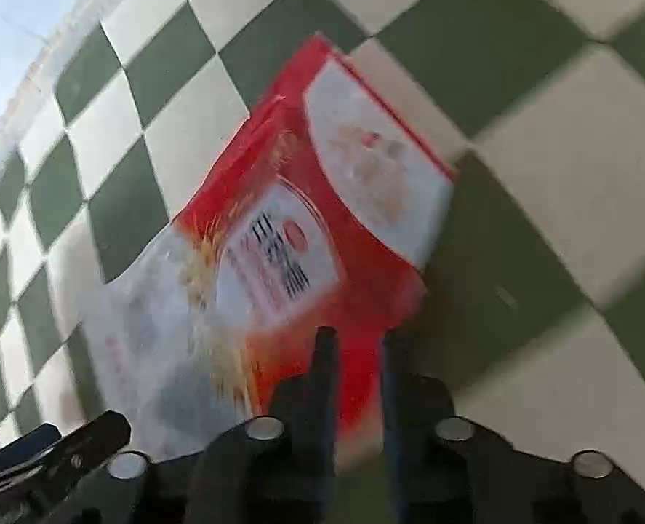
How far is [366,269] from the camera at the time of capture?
162mm

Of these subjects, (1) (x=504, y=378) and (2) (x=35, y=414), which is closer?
(1) (x=504, y=378)

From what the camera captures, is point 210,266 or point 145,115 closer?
point 210,266

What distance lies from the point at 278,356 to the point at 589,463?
0.425 feet

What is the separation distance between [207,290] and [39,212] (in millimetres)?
232

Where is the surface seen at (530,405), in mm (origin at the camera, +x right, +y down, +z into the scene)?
(68, 49, 132)

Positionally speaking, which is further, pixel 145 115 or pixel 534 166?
pixel 145 115

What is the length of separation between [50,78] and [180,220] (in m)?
0.30

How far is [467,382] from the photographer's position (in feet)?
0.47

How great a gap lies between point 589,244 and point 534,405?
0.06m

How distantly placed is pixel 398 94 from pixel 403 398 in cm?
12.7

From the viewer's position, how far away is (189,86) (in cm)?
24.1

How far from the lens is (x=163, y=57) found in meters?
0.26

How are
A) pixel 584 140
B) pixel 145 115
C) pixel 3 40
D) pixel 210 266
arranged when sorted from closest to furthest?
1. pixel 584 140
2. pixel 210 266
3. pixel 145 115
4. pixel 3 40

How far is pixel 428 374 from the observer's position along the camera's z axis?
5.95 inches

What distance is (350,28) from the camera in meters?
0.19

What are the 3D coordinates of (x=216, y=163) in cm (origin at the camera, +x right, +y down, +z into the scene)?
(-5.2, -4.7, 21.1)

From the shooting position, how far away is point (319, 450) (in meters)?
0.08

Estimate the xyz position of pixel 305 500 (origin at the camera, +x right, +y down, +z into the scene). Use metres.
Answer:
(-0.003, 0.040, 0.068)

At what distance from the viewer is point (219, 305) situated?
0.19 m

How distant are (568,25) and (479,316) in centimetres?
12.0

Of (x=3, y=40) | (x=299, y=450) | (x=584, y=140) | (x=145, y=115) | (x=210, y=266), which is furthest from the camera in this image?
(x=3, y=40)

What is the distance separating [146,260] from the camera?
22.9 cm
